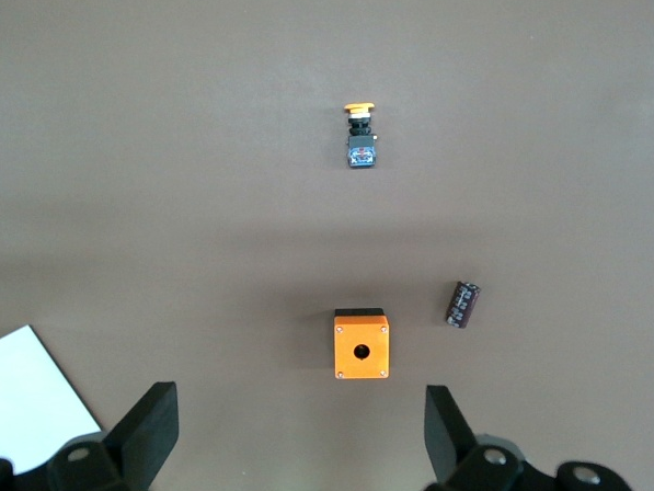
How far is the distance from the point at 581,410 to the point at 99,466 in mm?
733

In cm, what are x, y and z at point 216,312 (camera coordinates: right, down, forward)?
(-16.3, 9.9, 62.7)

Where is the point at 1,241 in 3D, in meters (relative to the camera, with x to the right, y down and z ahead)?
(-0.468, -0.005, 0.611)

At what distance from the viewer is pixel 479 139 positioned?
56.9 centimetres

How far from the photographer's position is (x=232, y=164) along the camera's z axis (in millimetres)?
582

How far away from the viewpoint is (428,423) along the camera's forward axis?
139mm

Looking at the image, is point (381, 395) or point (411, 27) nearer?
point (411, 27)

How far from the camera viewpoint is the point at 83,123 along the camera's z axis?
1.886 ft

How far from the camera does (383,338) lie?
0.56 metres

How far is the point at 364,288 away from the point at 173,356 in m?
0.31

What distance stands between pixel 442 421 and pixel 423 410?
0.58m

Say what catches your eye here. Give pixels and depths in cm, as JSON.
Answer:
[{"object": "orange cube", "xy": [359, 344], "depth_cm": 56.7}]

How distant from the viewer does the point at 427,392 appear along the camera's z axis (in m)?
0.14

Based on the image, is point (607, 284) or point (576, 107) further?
point (607, 284)

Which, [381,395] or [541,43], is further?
[381,395]

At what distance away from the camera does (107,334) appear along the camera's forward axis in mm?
638

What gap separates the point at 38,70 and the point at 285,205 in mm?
371

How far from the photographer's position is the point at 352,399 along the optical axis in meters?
0.65
